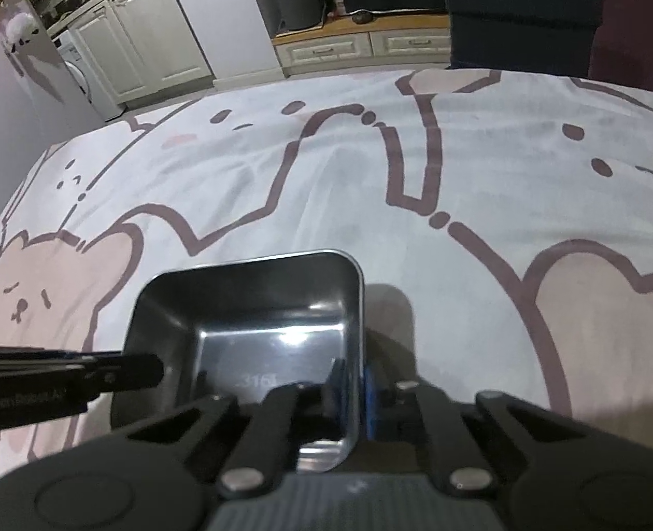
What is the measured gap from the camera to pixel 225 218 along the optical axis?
0.975 ft

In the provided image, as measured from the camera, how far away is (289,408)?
83 mm

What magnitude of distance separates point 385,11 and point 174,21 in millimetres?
1175

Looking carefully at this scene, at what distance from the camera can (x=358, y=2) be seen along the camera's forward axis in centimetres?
159.8

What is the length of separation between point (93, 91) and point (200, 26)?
1.138 m

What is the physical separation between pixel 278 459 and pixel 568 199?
0.251m

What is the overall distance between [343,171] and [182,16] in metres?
2.135

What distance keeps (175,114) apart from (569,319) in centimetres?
46.9

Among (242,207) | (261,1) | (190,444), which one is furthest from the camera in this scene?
(261,1)

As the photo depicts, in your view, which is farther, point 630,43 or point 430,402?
point 630,43

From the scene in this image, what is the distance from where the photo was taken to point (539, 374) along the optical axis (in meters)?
0.173

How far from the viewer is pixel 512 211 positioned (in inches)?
9.11

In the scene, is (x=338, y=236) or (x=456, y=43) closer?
(x=338, y=236)

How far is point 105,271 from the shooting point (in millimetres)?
307

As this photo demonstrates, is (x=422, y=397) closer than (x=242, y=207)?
Yes

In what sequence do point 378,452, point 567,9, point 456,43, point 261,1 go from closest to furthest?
point 378,452 → point 567,9 → point 456,43 → point 261,1

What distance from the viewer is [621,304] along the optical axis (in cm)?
17.6

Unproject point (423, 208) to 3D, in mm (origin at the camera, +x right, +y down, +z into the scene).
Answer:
(65, -39, 251)

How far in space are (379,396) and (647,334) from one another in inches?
7.04

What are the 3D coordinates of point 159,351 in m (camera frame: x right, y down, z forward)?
(-0.095, 0.048, 0.200)

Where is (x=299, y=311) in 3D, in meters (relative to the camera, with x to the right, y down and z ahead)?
(-0.015, 0.025, 0.208)

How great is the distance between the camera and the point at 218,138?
36.9 centimetres

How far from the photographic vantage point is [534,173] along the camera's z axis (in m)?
0.243
